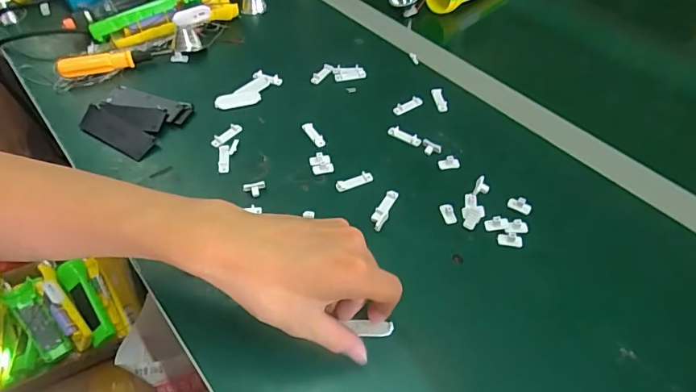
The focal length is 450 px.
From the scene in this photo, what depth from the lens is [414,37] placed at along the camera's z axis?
0.626m

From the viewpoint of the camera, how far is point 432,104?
20.54 inches

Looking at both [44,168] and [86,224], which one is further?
[44,168]

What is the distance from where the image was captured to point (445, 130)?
0.492 meters

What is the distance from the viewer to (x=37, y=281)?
808 millimetres

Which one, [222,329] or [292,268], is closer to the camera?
[292,268]

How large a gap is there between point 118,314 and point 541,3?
1.047 meters

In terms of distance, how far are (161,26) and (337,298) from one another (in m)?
0.481

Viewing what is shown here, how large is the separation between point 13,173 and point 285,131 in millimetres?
253

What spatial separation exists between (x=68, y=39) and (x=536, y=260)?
0.634 metres

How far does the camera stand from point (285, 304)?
10.74 inches

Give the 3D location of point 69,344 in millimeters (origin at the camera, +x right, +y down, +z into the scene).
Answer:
(-468, 248, 757)

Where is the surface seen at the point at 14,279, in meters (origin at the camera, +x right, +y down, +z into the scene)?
(-0.631, 0.158, 0.851)

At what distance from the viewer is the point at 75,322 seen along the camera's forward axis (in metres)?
0.748

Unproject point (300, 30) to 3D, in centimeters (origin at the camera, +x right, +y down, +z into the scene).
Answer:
(-6.7, -23.1, 62.9)

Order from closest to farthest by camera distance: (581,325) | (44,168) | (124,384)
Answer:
(44,168), (581,325), (124,384)

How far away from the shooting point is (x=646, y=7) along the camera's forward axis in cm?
84.7

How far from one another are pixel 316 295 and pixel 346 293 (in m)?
0.019

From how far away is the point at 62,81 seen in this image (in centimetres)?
54.7

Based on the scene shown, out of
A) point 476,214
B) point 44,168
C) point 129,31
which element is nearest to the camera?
point 44,168

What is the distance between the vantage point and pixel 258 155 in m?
0.471

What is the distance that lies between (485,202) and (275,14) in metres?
0.430

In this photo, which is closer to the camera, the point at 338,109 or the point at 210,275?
the point at 210,275
